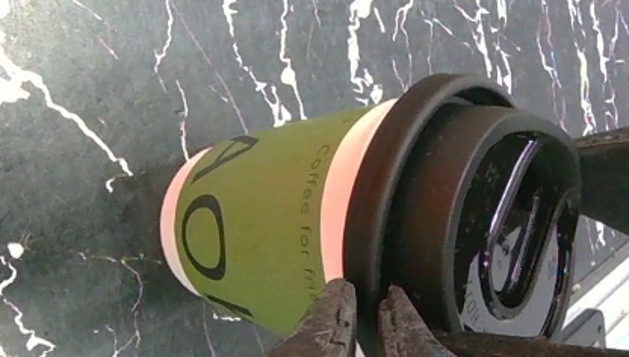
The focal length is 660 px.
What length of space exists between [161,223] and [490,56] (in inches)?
8.89

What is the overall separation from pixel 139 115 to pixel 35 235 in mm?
52

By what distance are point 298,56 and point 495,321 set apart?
15.5 cm

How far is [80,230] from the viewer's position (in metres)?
0.215

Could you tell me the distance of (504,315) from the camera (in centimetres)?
15.9

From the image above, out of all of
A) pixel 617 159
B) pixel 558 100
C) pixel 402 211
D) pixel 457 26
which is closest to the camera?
pixel 402 211

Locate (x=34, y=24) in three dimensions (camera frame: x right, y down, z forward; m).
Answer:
(-0.083, -0.045, 0.206)

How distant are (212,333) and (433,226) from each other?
135 millimetres

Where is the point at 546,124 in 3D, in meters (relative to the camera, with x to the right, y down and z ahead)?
(0.059, -0.014, 0.163)

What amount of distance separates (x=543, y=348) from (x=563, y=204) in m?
0.066

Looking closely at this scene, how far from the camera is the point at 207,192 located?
0.641 ft

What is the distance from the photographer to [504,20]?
1.256 feet

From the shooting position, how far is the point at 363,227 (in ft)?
0.472

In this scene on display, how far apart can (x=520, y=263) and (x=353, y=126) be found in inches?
2.23

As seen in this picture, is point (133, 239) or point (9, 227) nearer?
point (9, 227)

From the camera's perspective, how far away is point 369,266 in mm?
143

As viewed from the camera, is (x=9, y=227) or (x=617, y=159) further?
(x=9, y=227)

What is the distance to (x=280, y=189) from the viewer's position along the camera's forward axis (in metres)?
0.168

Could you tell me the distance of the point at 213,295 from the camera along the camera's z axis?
204mm

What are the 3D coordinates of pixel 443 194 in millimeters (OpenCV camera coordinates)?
(28, 4, 141)

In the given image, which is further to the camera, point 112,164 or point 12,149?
point 112,164

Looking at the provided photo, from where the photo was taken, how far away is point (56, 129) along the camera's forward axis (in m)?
0.210

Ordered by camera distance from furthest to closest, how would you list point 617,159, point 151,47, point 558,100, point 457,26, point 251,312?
point 558,100 > point 457,26 > point 151,47 > point 251,312 > point 617,159
